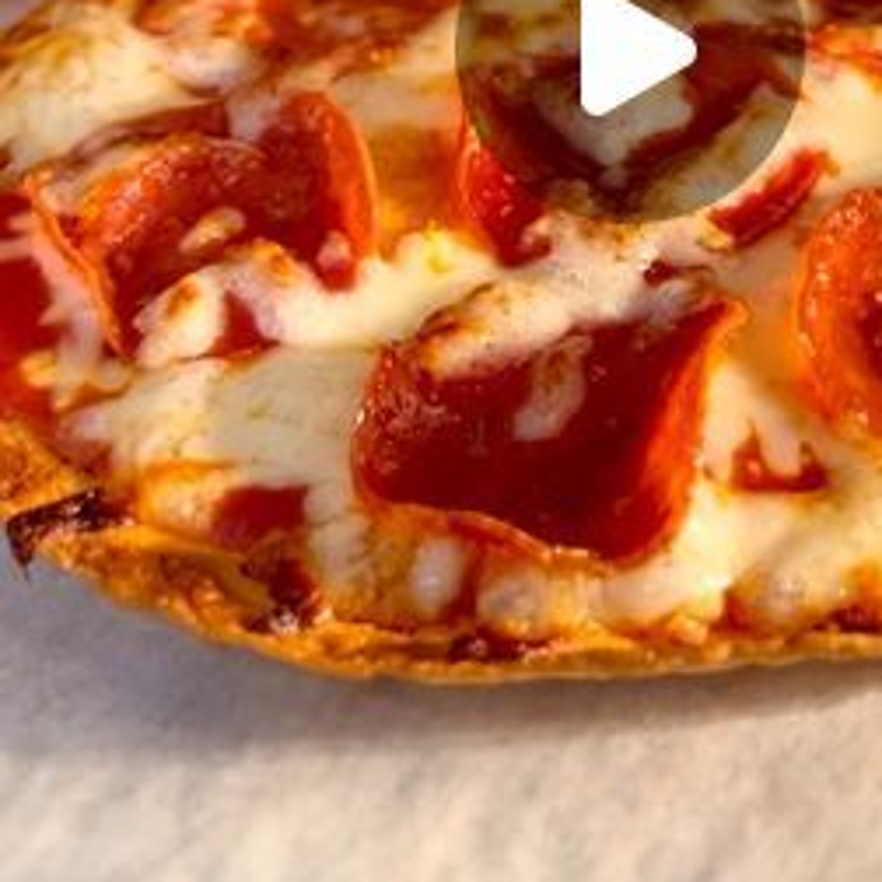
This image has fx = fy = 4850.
Would you say the pepperoni slice at <547, 428> sits under 9 in away from the camera? Answer yes or no. -> no
I need to know if the spot at <460, 792> is closer than 10 in to the camera. Answer yes or no. -> no
the depth at the spot at <82, 176>? I need it in inches. -> The picture puts the spot at <82, 176> at a depth of 21.1 in.
Distance of the pepperoni slice at <547, 428> relative to the spot at <460, 792>? I need it in inches. -> In the real scene, the spot at <460, 792> and the pepperoni slice at <547, 428> are separated by 1.5 in, point to point.
What is the depth value of the spot at <824, 215>? I need it in inches. -> The spot at <824, 215> lies at roughly 20.7 in from the camera.
How long would a straight line from the spot at <82, 176> to the spot at <824, 215> be? I need it in inches. -> The actual distance between the spot at <82, 176> and the spot at <824, 215> is close to 3.2 in.
Depth reading at the spot at <295, 393>? I need it in inches. -> The spot at <295, 393> is at a depth of 20.0 in.
